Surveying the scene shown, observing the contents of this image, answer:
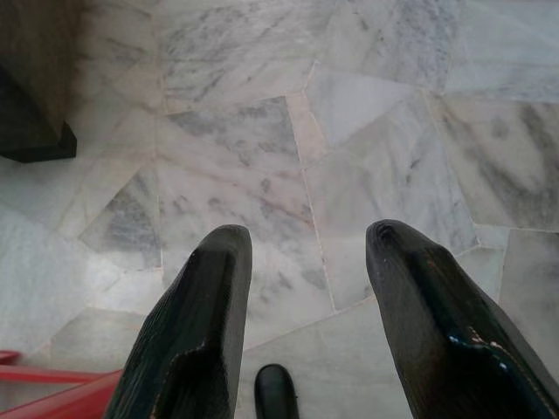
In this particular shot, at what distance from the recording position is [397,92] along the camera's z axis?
83.9 cm

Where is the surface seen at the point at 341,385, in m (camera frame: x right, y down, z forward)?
(0.106, 0.313, 0.632)

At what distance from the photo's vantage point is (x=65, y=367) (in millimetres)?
654

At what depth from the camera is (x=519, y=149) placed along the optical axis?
793mm

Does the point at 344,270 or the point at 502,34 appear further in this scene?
the point at 502,34

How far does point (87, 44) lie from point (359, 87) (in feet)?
2.305

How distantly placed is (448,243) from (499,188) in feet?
0.588

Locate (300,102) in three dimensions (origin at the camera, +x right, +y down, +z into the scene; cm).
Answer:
(4.3, -25.4, 83.4)

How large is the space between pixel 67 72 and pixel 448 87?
87.3 centimetres

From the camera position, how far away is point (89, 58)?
895mm

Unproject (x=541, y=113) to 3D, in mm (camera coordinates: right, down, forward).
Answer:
(607, -228, 827)

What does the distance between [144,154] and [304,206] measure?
0.383 metres

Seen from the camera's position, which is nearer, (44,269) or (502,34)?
(44,269)

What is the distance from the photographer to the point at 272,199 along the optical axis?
2.459ft

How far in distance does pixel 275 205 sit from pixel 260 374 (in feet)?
1.062

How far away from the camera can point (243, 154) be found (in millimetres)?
790

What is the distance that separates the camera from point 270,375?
62.9 centimetres

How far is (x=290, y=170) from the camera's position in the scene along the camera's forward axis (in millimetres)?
772

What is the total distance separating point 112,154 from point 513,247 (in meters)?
0.882

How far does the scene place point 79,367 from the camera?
2.144 feet
